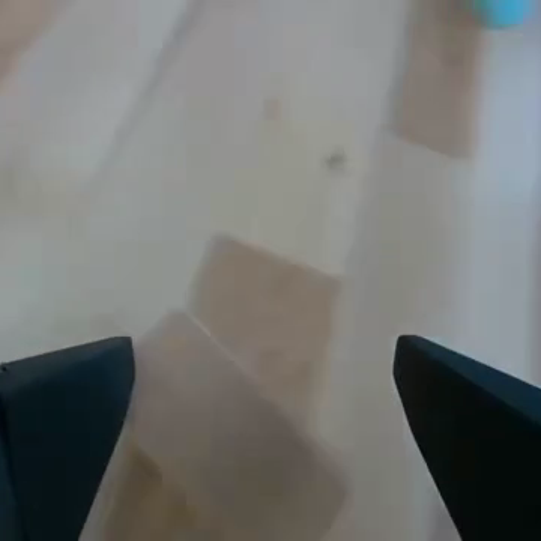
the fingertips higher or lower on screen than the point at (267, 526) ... Higher.
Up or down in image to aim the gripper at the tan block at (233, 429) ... Down.
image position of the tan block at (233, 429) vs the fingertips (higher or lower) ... Lower.
